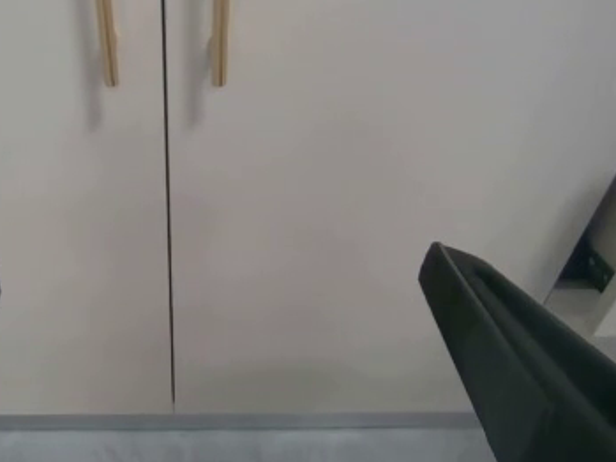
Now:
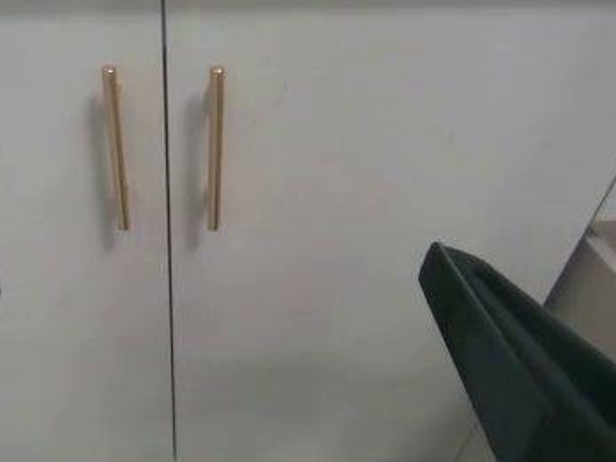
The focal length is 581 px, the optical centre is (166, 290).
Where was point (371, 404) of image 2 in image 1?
[394, 334]
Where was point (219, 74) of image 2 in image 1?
out of view
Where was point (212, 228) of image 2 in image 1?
[217, 85]
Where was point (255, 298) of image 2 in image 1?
[265, 192]
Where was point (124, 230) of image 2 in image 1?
[112, 87]
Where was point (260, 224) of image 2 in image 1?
[272, 89]
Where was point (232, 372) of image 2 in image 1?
[238, 291]
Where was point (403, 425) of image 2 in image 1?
[429, 361]
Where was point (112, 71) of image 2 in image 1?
out of view
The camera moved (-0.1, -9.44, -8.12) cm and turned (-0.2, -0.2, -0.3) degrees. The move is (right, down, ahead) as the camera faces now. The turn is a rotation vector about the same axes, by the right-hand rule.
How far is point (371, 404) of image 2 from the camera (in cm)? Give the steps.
In image 1: (394, 334)
Lens distortion: small
With the camera's turn undone = (394, 334) rotated by (0.2, 0.2, 0.3) degrees = (396, 333)
Parallax in y = 333 − 404 = -71 px
Pixels from centre = 333 − 290 = 43 px
Depth = (focal length × move down − pixels from centre × move ahead) / parallax = (581 × (-9.44) − 43 × (-8.12)) / (-71) = (-5484.64 − (-349.16)) / (-71) = -5135.48 / (-71) = 72.3 cm
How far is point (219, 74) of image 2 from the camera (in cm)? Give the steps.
In image 1: out of view, so can't triangulate
Estimated depth ≈ 40.9 cm
